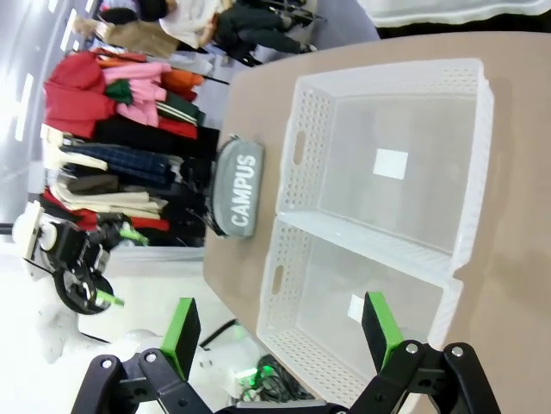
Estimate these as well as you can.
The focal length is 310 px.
I want the depth gap: how far behind point (348,167) is the pouch at (237,189)?

Depth-wise, the pouch at (237,189) exceeds point (348,167) by 194 mm.

the depth at point (214,177)?

Relative to the camera, point (214,177) sits at a depth of 632 mm.

What's the distance to point (512,378) from the camera position?

From the look of it, point (512,378) is 230 mm from the camera.

What's the depth to point (341,73)?

From the viewpoint of this photo, point (341,73) is 375 mm away.

Point (123,392) or point (235,354): which one is nearer the camera?

Checking point (123,392) against point (235,354), the one with less depth is point (123,392).

What's the distance to point (146,378) from the camera position?

Point (146,378) has a depth from the camera of 85 mm.

